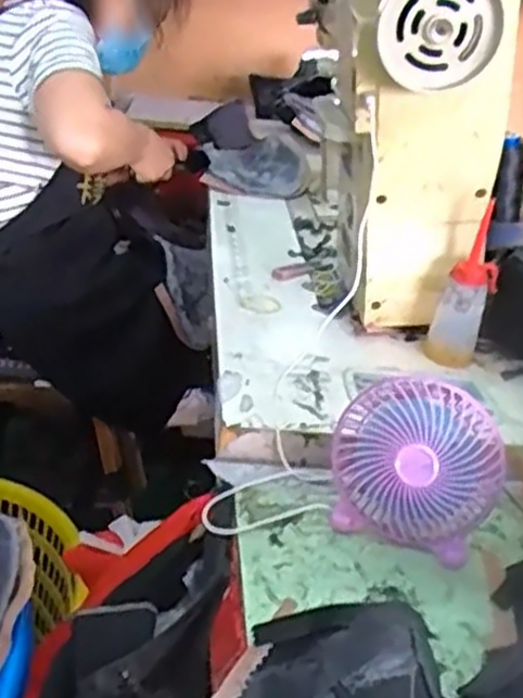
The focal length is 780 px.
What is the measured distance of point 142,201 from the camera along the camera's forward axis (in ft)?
4.571

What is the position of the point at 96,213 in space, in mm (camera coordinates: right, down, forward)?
(-276, -226, 1265)

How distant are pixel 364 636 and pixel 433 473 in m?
0.158

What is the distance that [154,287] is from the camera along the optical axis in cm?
121.1

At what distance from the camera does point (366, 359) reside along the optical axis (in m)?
0.868

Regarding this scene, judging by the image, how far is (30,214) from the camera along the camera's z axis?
45.23 inches

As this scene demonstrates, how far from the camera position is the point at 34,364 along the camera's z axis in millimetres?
1248

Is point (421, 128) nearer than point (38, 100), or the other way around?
point (421, 128)

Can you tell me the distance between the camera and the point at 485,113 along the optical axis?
0.757 meters

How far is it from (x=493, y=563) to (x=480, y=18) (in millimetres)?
461

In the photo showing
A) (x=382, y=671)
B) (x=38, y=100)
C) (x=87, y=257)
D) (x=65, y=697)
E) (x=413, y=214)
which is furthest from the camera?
(x=87, y=257)

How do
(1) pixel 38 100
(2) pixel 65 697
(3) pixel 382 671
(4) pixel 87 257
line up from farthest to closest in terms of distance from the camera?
1. (4) pixel 87 257
2. (1) pixel 38 100
3. (2) pixel 65 697
4. (3) pixel 382 671

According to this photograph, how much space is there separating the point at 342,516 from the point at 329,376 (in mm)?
194

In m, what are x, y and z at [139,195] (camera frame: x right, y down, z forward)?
(-0.223, -0.280, 1.388)

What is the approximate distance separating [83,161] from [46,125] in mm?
151

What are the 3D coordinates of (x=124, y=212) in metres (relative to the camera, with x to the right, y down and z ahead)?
(-0.250, -0.249, 1.384)

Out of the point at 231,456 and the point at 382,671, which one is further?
the point at 231,456

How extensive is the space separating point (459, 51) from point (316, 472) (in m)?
0.408

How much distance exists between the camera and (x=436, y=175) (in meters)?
0.808

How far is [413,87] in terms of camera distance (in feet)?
2.366

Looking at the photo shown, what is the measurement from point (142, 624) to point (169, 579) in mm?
43

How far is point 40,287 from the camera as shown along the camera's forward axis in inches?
46.86
